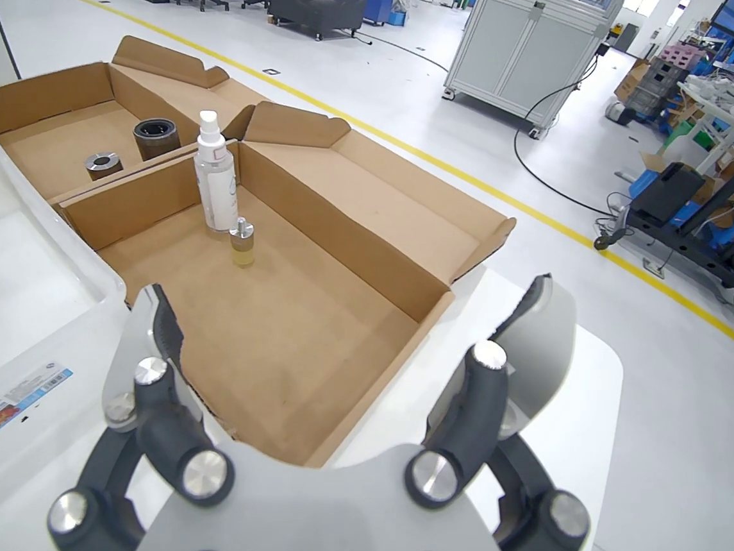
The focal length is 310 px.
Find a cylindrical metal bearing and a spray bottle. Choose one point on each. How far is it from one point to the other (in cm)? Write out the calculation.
Cylindrical metal bearing: pixel (157, 136), depth: about 37.0 cm
Spray bottle: pixel (214, 163), depth: about 31.0 cm
Gap in the image plane: about 10.9 cm
Depth gap = 37.0 - 31.0 = 6.0 cm
Distance = sqrt(gap in the image plane^2 + depth gap^2) = sqrt(10.9^2 + 6.0^2) = 12.4 cm
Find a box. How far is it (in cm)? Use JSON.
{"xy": [294, 341], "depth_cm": 30.5}
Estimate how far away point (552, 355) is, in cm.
7.9
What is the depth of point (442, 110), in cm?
248.2
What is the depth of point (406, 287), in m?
0.330
